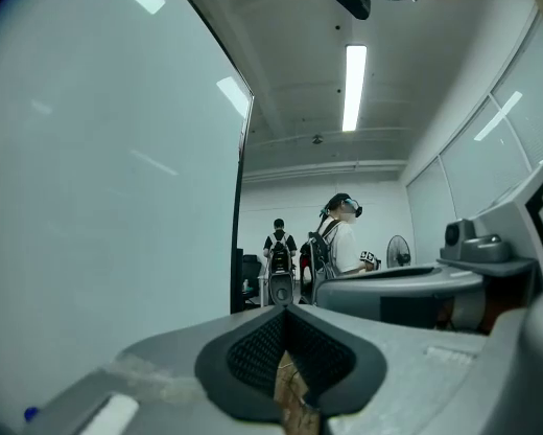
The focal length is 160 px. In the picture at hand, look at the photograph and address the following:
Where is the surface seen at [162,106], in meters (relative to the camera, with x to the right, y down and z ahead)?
(-0.240, -0.244, 0.268)

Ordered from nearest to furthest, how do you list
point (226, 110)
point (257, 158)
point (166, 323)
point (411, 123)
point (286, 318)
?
1. point (286, 318)
2. point (166, 323)
3. point (226, 110)
4. point (411, 123)
5. point (257, 158)

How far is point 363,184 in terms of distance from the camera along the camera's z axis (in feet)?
10.111

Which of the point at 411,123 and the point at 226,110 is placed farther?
the point at 411,123

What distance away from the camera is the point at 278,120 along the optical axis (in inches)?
116.56

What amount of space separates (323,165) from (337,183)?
0.515 m

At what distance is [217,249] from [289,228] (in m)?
2.966

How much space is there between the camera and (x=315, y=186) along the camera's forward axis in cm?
345.2

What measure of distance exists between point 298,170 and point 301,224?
1208mm

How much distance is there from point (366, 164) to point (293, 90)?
205.0 cm

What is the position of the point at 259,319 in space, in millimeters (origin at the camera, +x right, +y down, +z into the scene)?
(-7, 57, 79)

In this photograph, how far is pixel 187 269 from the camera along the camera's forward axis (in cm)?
32.9

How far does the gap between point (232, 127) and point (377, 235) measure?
3.179 m

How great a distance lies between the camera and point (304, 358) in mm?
75

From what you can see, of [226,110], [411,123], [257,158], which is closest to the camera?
[226,110]

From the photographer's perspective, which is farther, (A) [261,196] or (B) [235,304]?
(A) [261,196]

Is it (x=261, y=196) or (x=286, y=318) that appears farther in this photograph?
(x=261, y=196)

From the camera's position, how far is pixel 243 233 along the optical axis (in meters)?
3.688

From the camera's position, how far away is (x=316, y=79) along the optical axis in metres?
2.088

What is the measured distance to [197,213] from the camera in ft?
1.231

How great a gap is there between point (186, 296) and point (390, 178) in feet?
12.963

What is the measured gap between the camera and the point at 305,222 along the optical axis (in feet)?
10.703

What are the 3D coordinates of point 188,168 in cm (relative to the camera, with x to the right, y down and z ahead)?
(-20.1, -11.8, 35.2)
